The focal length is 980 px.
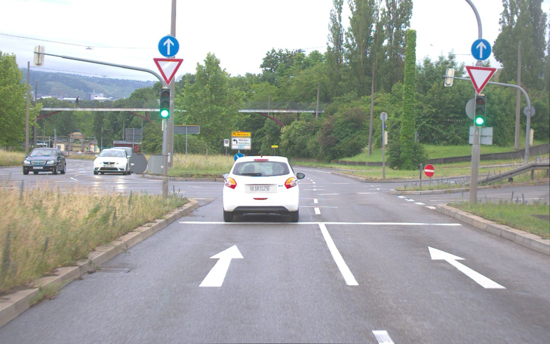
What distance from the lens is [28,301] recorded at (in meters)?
9.40

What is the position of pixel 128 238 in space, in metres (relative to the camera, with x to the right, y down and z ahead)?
(-2.33, 1.11, 15.80)

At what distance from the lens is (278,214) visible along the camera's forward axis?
70.0 feet

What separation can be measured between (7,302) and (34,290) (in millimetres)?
757

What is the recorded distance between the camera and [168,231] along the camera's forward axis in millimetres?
18977

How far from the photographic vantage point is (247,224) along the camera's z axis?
20.8m

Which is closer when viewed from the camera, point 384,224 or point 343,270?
point 343,270

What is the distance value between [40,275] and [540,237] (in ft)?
30.7

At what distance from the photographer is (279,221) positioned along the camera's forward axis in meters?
21.7

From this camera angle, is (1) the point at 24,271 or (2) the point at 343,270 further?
(2) the point at 343,270

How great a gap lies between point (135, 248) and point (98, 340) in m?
7.47

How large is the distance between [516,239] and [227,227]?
19.0 feet

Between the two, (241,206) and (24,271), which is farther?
(241,206)

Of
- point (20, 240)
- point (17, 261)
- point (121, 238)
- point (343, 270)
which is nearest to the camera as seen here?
point (17, 261)

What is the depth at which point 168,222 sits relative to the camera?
64.6 feet

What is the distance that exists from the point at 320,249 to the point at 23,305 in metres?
7.20

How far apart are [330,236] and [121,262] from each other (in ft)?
17.3

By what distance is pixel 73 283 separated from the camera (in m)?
11.3

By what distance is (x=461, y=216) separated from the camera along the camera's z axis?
78.1 feet

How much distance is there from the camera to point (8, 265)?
948 cm

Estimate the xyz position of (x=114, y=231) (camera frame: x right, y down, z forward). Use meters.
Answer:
(-2.49, 0.98, 15.42)

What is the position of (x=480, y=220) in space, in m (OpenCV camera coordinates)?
(4.50, 1.11, 21.27)

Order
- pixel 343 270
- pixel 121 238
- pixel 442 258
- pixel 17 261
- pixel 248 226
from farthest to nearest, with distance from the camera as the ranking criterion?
pixel 248 226 → pixel 121 238 → pixel 442 258 → pixel 343 270 → pixel 17 261
